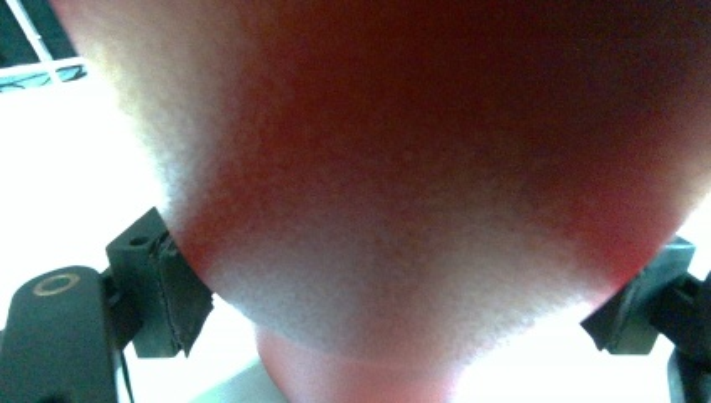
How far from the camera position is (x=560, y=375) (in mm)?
144

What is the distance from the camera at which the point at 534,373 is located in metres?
0.144

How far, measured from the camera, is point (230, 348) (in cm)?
14.2
